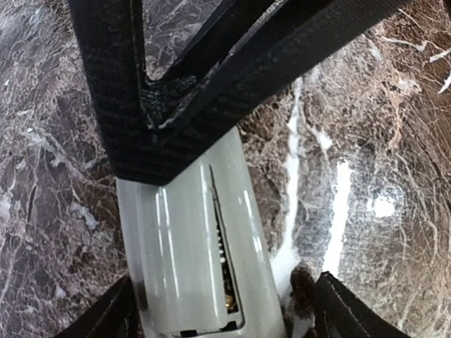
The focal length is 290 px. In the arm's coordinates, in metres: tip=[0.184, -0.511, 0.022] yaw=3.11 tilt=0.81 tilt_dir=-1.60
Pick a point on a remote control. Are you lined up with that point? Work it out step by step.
Remote control: pixel (185, 255)
Where the gripper would land if lowered straight down: (226, 290)
Error right in the image ≈ -0.011 m
Error up in the image ≈ 0.013 m
Image right, in the arm's axes = (cos(yaw), sin(yaw)) = (cos(3.11), sin(3.11)) = (-1.000, 0.032)
Image up, in the arm's axes = (-sin(yaw), cos(yaw)) = (-0.032, -1.000)
Move = error right × image right + error up × image up = -0.011 × (-1.000, 0.032) + 0.013 × (-0.032, -1.000) = (0.011, -0.013) m
Target = tip + move = (0.184, -0.511) + (0.011, -0.013) = (0.195, -0.524) m
Length of the move = √(0.011² + (-0.013)²) = 0.017 m
Lined up (within 0.02 m)? 0.017 < 0.02, so yes
